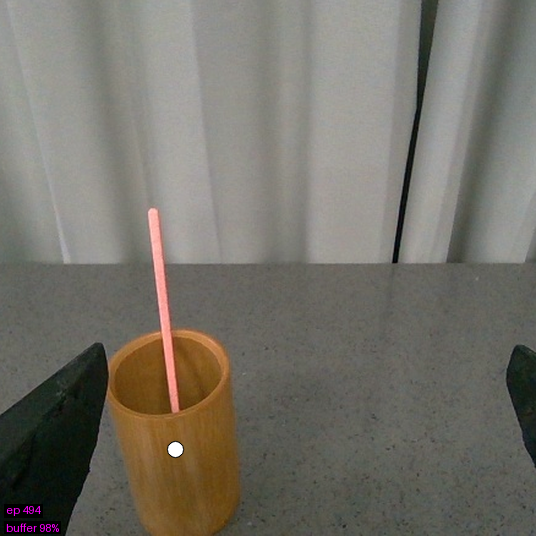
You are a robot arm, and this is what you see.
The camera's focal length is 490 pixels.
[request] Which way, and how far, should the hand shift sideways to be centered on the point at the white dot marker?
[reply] 5.6cm to the left or so.
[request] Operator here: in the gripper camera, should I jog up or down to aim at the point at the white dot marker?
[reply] Down from the camera's view.
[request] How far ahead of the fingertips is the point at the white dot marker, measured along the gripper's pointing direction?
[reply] The point at the white dot marker is 11.0cm ahead.
